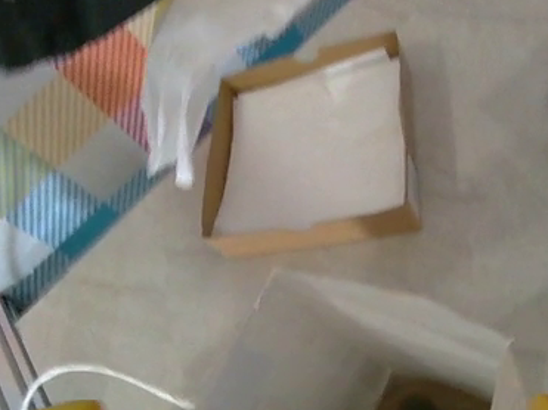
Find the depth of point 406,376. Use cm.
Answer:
44.1 cm
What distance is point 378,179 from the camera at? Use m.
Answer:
0.567 m
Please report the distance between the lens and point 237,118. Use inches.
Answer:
27.0 in
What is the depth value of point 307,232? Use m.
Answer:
0.556 m
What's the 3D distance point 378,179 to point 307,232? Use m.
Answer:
0.088 m
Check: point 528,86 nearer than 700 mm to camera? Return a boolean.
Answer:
true
